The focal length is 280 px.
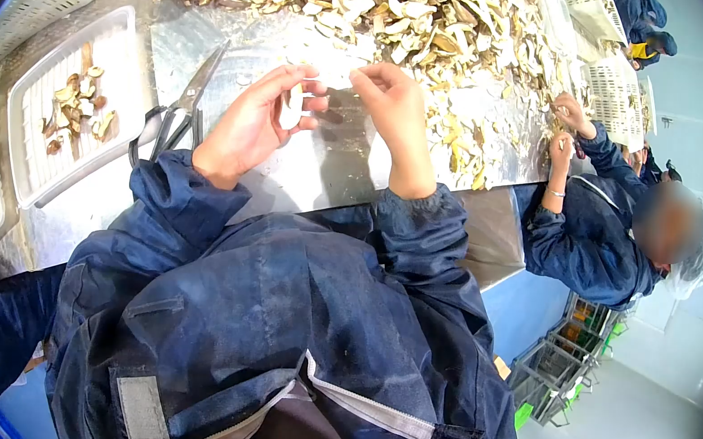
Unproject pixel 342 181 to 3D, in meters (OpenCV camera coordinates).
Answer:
(-0.013, -0.054, 0.393)

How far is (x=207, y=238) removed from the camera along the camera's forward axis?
0.27 m

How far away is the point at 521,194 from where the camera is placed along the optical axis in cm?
74.5

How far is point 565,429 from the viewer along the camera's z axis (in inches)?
59.99

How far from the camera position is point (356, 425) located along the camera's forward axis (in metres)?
0.13

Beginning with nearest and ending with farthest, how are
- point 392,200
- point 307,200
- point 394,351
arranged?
1. point 394,351
2. point 392,200
3. point 307,200

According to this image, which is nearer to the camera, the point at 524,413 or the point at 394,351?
the point at 394,351

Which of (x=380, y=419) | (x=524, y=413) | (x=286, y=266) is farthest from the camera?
(x=524, y=413)

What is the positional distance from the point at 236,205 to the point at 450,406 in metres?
0.28

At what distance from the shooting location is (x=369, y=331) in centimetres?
17.4

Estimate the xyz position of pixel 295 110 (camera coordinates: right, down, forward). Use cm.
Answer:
(-6.6, -12.9, 30.4)

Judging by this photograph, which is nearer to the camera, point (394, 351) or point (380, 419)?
point (380, 419)

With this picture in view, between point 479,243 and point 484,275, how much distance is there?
148 mm

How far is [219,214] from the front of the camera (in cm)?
25.8

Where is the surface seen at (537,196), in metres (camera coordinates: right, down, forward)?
(0.633, -0.087, 0.788)

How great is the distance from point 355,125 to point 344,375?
32.4 centimetres

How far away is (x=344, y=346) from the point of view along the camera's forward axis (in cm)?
16.9

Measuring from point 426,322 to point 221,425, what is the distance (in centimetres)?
21.5

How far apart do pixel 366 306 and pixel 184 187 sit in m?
0.18

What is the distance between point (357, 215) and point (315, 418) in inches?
14.36

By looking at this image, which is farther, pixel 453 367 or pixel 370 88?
pixel 370 88

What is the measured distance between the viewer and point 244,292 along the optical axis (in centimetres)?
18.1

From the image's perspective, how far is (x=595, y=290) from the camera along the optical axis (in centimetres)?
49.2
